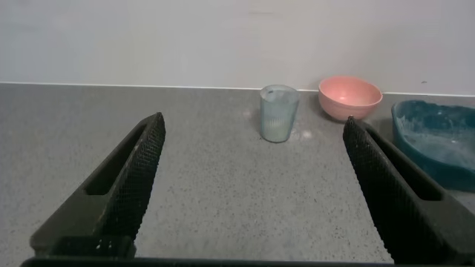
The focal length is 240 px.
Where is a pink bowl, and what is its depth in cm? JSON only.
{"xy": [350, 96], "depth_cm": 63.4}
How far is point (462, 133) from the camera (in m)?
0.51
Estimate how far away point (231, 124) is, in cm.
60.6
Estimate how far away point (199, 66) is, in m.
0.72
